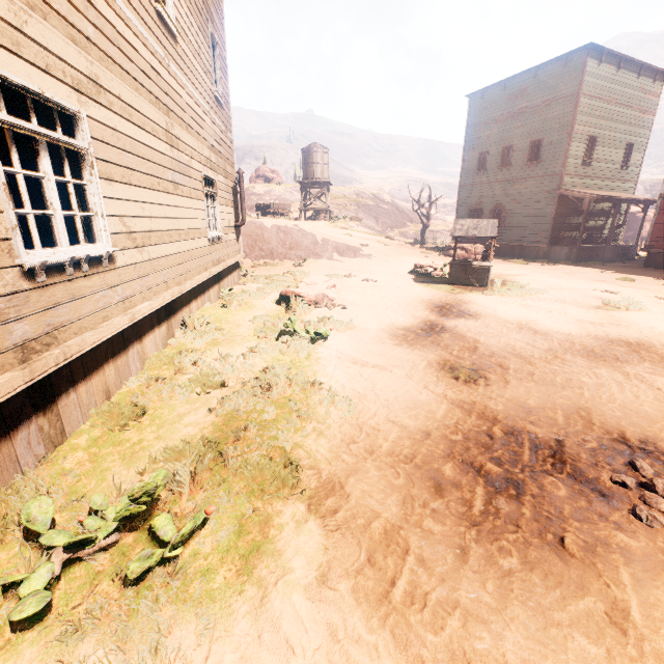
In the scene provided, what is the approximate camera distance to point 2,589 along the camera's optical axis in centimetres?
207

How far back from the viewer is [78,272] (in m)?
3.57

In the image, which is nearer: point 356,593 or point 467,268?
point 356,593

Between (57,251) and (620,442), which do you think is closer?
(57,251)

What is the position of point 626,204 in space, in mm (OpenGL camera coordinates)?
(20169, 8715, -22766)

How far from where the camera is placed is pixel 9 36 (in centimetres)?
279

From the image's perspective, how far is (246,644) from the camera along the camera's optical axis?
1831 millimetres

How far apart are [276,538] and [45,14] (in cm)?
520

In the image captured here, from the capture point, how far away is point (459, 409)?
4184 mm

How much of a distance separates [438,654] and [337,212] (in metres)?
43.8

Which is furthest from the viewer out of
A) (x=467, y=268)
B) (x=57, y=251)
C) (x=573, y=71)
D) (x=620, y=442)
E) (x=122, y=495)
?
(x=573, y=71)

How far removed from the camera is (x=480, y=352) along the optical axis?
6.05 m

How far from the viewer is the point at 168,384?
4.47m

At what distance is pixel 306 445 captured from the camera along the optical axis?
3.45 m

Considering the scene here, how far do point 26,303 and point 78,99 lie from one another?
7.94 ft

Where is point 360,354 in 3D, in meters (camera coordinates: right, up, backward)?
(0.51, -0.40, -5.89)

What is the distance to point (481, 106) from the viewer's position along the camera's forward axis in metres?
23.5

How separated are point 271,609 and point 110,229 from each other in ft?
14.5

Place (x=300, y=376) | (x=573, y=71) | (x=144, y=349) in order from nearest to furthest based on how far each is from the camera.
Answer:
(x=300, y=376) < (x=144, y=349) < (x=573, y=71)

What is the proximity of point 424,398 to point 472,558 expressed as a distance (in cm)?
224

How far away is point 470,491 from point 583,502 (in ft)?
2.96

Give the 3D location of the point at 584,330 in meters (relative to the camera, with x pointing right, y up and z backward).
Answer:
(5.49, 0.03, -7.21)

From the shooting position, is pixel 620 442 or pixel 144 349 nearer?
pixel 620 442
